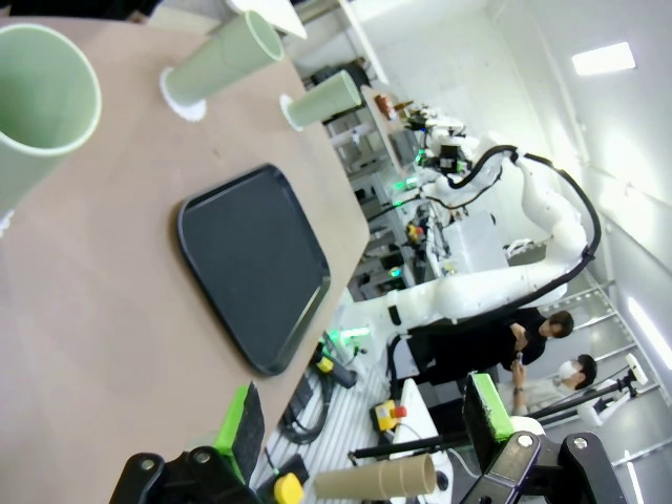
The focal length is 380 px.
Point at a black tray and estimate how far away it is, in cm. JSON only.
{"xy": [255, 257], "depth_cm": 56.4}
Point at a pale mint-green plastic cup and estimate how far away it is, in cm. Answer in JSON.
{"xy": [246, 44], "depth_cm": 42.1}
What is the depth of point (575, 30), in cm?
248.5
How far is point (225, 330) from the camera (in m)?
0.455
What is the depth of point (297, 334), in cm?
58.8
